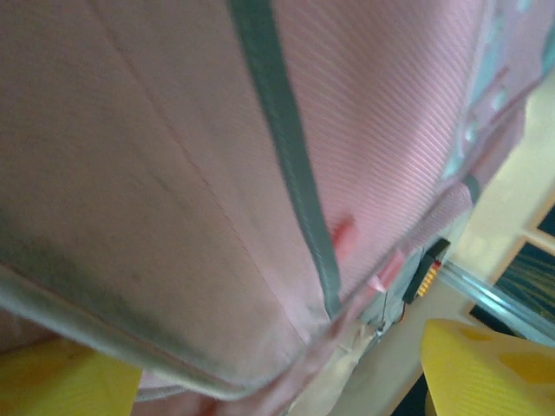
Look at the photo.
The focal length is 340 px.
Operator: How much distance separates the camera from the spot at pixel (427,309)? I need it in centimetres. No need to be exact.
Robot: 86
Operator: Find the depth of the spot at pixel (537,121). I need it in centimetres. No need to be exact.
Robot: 51
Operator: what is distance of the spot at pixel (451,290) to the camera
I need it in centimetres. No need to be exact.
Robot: 88
